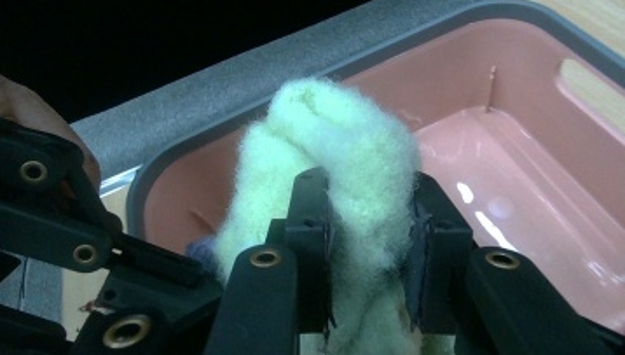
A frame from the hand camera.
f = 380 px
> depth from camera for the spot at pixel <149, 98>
about 116.0 cm
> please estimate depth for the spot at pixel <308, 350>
about 8.5 cm
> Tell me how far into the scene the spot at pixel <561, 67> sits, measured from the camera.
about 21.8 cm
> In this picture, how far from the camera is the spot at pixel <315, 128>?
about 9.1 cm
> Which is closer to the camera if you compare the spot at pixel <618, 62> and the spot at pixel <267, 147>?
the spot at pixel <267, 147>
